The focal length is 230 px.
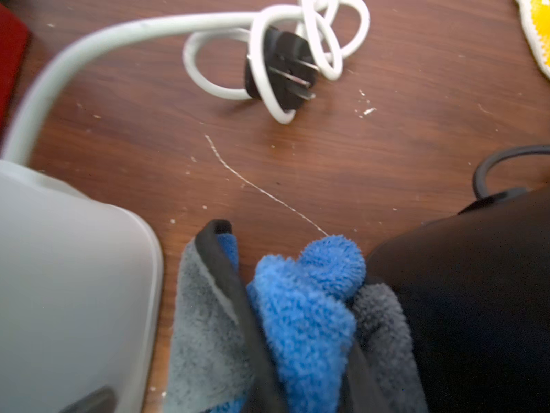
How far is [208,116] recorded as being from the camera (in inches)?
7.37

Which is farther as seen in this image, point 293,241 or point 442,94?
point 442,94

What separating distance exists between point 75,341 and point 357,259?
109mm

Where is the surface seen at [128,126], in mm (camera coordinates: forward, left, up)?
(189, 108, 56)

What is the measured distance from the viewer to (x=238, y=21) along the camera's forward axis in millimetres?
131

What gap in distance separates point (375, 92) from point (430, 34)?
0.087 m

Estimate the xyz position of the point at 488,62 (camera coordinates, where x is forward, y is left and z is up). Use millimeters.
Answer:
(187, -195, 122)

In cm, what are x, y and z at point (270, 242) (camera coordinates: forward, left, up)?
(15.9, 0.2, -2.3)

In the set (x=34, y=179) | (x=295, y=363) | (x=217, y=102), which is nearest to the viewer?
(x=295, y=363)

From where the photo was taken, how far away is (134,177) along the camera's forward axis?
0.584 ft

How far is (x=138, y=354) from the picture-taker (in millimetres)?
133

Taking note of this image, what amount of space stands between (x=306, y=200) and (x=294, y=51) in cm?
8.8

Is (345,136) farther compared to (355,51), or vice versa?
(355,51)

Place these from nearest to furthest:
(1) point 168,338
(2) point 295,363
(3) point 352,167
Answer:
(2) point 295,363 < (1) point 168,338 < (3) point 352,167

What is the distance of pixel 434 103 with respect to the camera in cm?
17.9

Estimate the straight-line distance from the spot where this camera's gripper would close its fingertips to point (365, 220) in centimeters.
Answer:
9.2

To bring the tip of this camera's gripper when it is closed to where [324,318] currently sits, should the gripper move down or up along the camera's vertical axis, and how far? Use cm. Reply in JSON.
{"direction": "up", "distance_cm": 2.5}

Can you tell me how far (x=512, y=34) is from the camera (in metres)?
0.194

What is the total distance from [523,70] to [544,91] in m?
0.025

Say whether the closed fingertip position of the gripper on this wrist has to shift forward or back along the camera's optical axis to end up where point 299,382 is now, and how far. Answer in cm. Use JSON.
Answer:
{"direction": "back", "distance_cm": 4.2}

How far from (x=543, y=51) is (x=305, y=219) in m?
0.261

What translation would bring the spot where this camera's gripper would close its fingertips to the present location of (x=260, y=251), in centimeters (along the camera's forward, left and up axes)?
(6.4, 2.2, 2.3)

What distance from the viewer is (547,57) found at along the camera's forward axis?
0.177 meters

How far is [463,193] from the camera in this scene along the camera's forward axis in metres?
0.157

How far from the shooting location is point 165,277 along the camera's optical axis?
15.7 cm

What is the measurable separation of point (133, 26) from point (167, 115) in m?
0.081

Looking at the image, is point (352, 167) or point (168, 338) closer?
point (168, 338)
